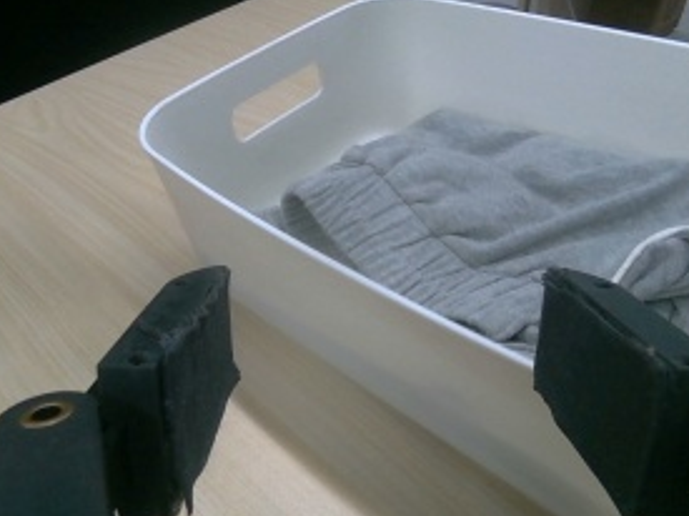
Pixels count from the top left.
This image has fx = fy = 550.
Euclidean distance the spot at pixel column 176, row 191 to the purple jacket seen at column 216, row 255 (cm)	Purple jacket not visible.
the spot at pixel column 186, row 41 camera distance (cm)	55.0
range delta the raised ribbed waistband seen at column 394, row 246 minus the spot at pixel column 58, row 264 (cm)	-7.1
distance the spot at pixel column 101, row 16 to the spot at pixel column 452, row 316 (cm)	93.2
